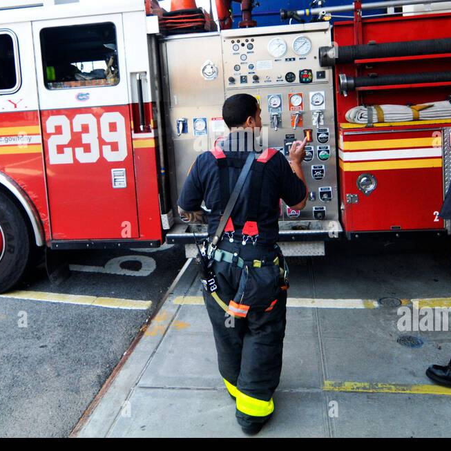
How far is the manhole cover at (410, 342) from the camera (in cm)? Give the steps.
Edges: (396, 339), (423, 342)
Real size ≈ 20.0 cm
Size in the image = √((423 − 396)² + (342 − 339)²) = 27 px
Focal length ≈ 510 px
Distance = focal length × real size ÷ size in the image = 510 × 20.0 ÷ 27 = 377.8 cm
